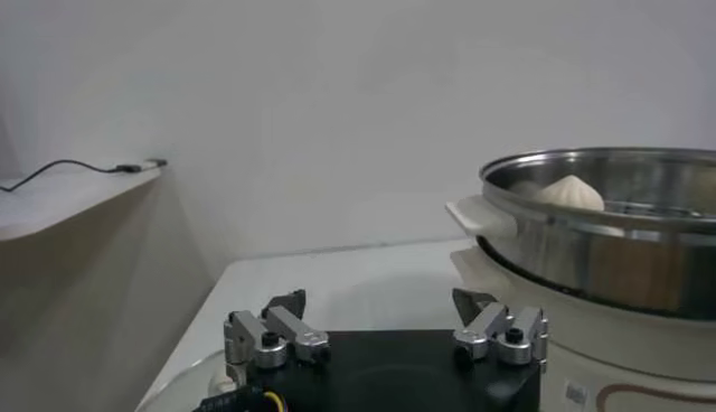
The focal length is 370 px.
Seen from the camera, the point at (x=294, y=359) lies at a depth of 15.7 cm.
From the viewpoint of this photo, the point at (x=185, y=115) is 67.4 cm away.
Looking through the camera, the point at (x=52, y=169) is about 68.5 cm away.
